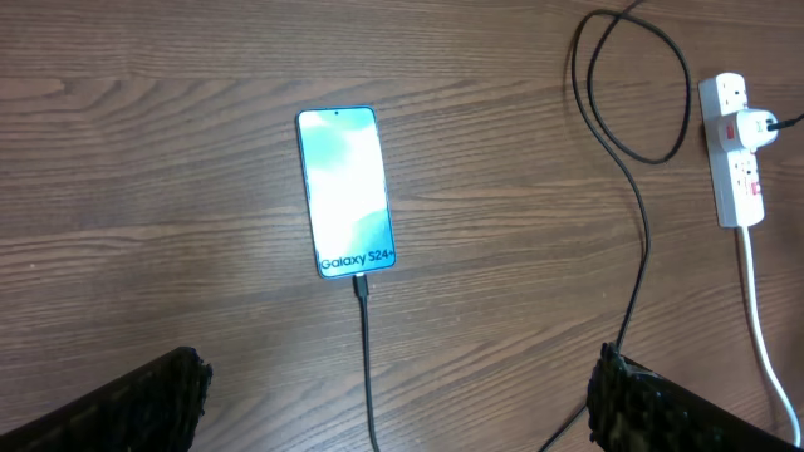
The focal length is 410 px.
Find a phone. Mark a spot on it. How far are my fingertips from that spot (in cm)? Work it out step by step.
Where the fingertips would meet: at (398, 371), depth ≈ 9.5 cm
Phone: at (339, 132), depth ≈ 38.5 cm
Forward = object depth − fingertip depth = 38.5 − 9.5 = 29.0 cm
Right of the fingertips ≈ -5.8 cm
Down from the fingertips ≈ -12.3 cm
Total distance = √(forward² + right² + down²) = √(29.0² + (-5.8)² + (-12.3)²) = 32.0 cm
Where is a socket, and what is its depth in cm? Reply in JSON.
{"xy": [721, 89], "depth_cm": 53.6}
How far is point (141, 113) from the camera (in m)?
0.339
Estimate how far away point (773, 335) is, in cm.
58.7
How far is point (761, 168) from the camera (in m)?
0.593
